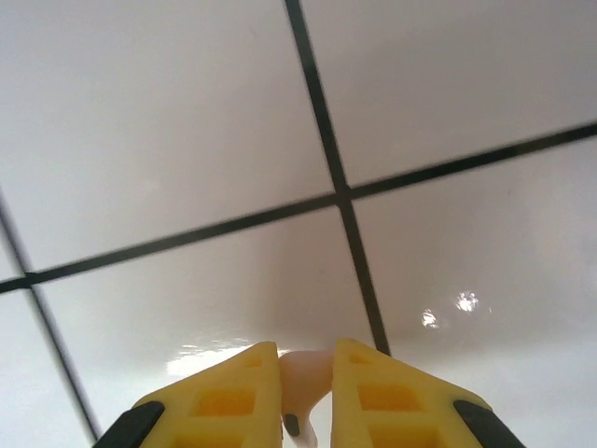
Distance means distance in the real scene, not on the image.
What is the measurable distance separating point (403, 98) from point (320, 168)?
2.7 centimetres

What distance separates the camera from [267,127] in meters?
0.10

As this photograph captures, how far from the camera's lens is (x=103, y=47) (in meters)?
0.10

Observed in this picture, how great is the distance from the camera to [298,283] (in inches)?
4.18

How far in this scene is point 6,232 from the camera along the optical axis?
0.365 feet

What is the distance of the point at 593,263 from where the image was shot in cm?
9.7

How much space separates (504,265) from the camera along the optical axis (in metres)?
0.10

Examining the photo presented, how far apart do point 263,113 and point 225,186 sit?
2.2 cm

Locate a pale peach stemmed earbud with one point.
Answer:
(302, 381)

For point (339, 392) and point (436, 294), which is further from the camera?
point (436, 294)

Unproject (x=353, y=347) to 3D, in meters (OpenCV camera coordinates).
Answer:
(0.013, 0.028, 0.085)

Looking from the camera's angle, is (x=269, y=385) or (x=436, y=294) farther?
(x=436, y=294)

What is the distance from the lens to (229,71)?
0.10 metres

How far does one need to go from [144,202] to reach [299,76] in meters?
0.06

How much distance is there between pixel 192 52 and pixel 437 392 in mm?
97

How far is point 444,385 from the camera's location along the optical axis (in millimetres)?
68

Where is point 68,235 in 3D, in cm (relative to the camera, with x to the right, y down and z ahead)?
(-6.9, 0.2, 11.0)
